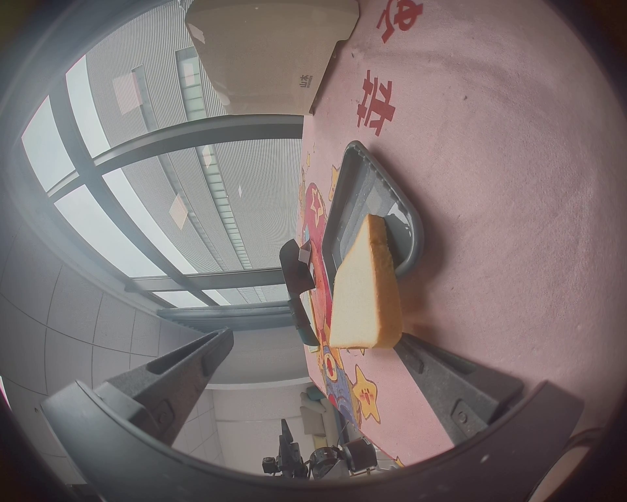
From the camera's viewpoint, the farther of the surface at (x=270, y=276) and the bread at (x=362, y=293) is the surface at (x=270, y=276).
Comparing how far the surface at (x=298, y=402) and the surface at (x=419, y=362) are from the camera, the farther is the surface at (x=298, y=402).
Of the surface at (x=427, y=231) and the surface at (x=361, y=112), nearest the camera position is the surface at (x=427, y=231).
The actual distance between the bread at (x=362, y=293) and the surface at (x=419, y=362) is close to 0.05 m.
